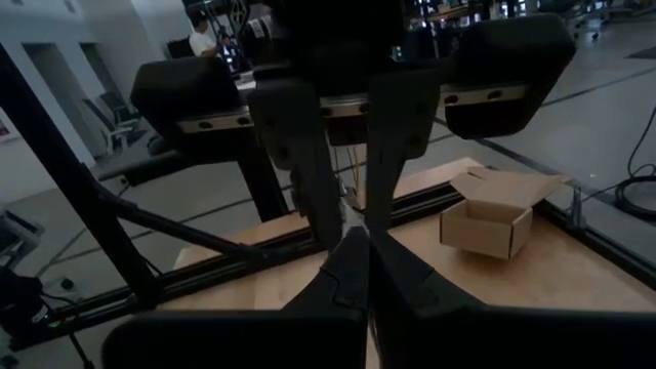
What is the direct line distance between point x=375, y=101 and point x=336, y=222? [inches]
I'd say 2.0 in.
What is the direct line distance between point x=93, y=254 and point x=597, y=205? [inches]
I'd say 129.7 in.
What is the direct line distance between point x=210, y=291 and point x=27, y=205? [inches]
I'd say 206.3 in.
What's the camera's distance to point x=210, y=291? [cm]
Roughly 62.8 cm.
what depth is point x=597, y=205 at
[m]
It's about 1.595 m away.
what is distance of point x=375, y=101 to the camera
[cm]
I'd estimate 13.7 cm.
